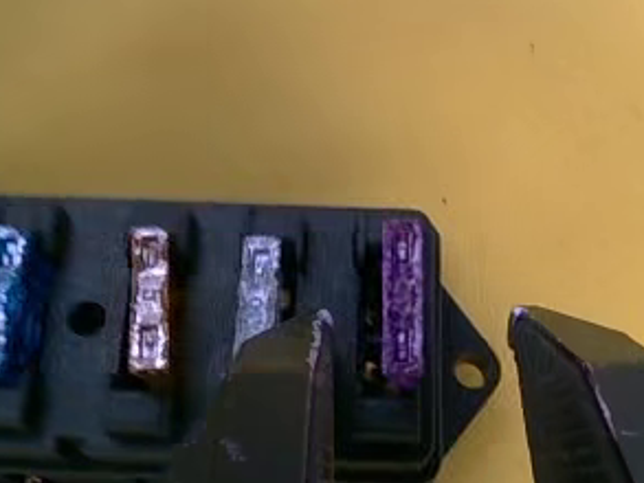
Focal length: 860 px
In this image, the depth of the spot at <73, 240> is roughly 117 millimetres.
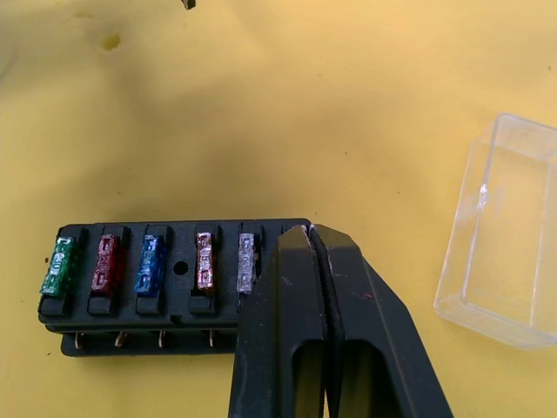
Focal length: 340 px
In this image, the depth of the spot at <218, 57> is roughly 190 millimetres.
